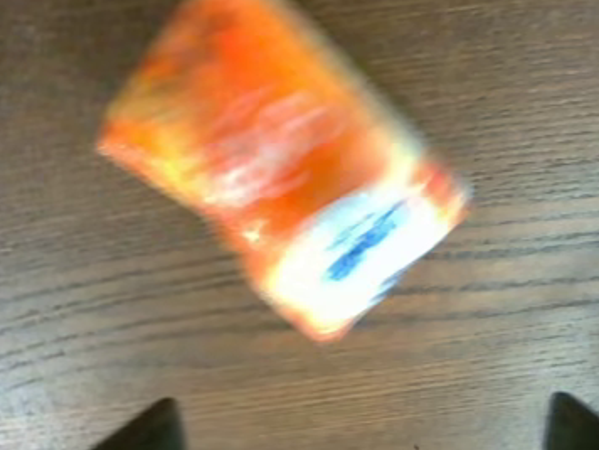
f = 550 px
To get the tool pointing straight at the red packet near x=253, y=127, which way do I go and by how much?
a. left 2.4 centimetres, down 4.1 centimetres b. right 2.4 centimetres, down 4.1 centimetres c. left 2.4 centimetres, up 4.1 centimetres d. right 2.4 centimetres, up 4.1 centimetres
c

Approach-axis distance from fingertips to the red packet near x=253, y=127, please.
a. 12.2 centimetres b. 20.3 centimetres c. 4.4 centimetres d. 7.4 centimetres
c

